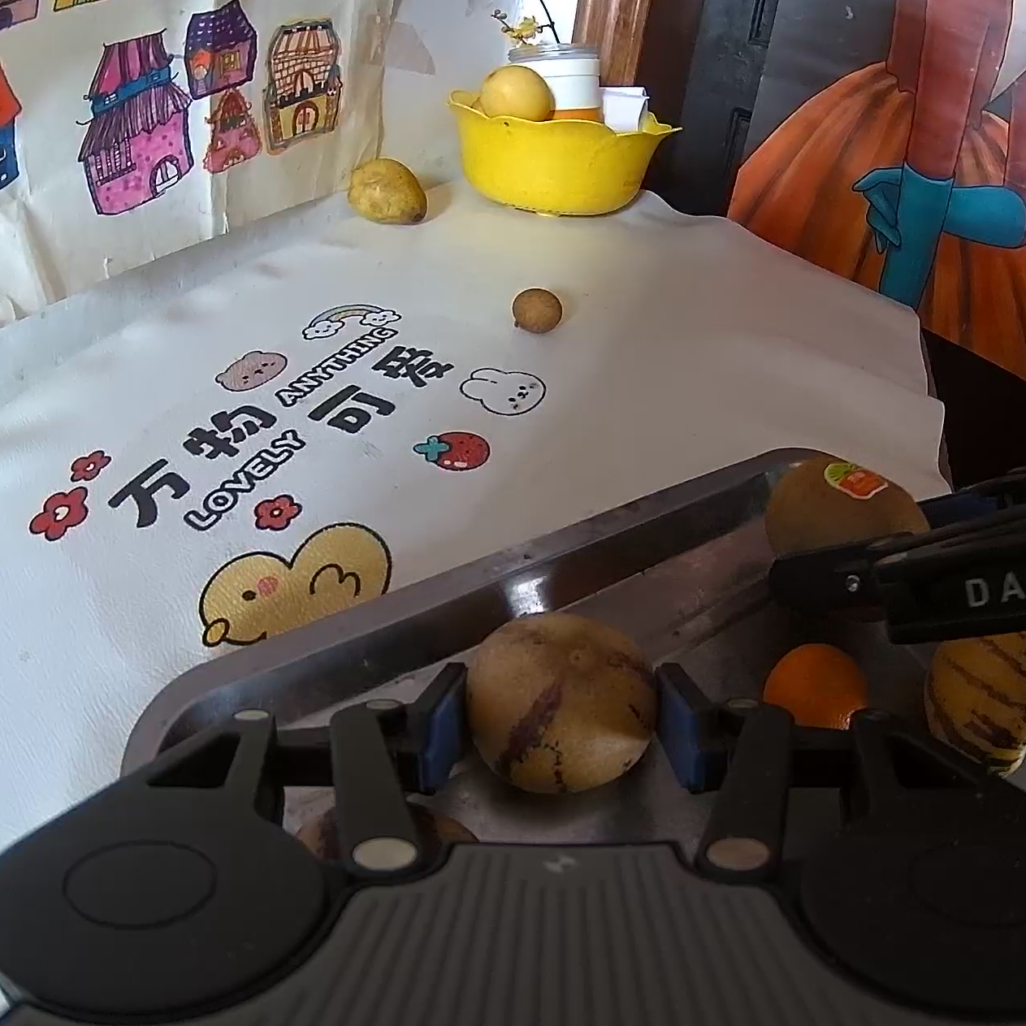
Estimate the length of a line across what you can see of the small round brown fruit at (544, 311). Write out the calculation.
Actual size ≈ 2.9 cm
Opposite edges: (512, 311), (563, 311)
Apparent size = 563 - 512 = 51 px
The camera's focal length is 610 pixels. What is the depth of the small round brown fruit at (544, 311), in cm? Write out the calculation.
Distance from the camera = focal length * actual size / apparent size = 610 * 2.9 / 51 = 34.7 cm
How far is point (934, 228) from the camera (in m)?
0.63
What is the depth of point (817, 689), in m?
0.16
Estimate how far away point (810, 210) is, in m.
0.70
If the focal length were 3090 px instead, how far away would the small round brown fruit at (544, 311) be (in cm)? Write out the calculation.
Distance from the camera = focal length * actual size / apparent size = 3090 * 2.9 / 51 = 175.7 cm
